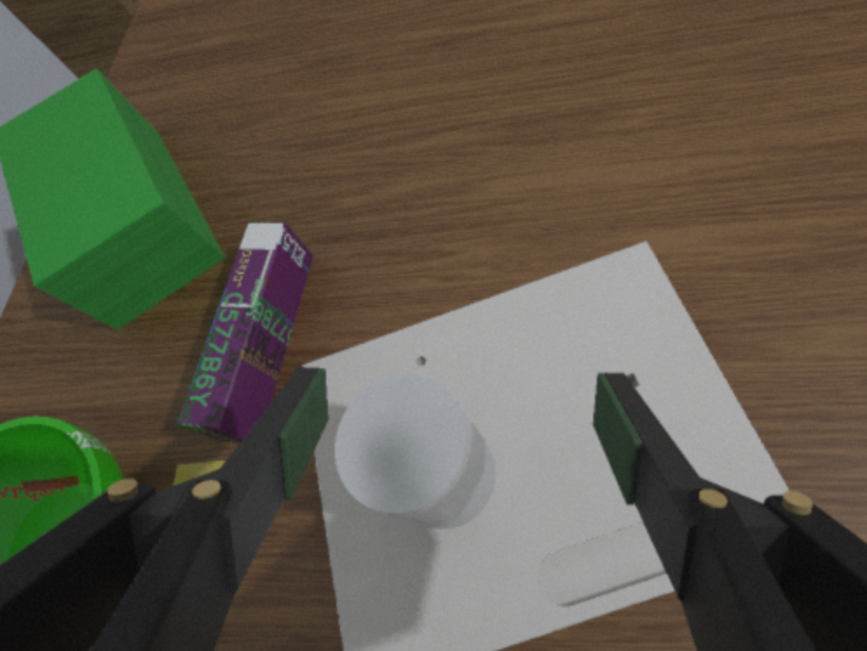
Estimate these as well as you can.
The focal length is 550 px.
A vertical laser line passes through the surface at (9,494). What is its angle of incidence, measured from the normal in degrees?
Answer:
43
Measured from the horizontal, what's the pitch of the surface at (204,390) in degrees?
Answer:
0
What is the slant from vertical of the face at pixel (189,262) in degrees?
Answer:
0
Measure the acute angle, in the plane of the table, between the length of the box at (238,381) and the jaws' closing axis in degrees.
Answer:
83
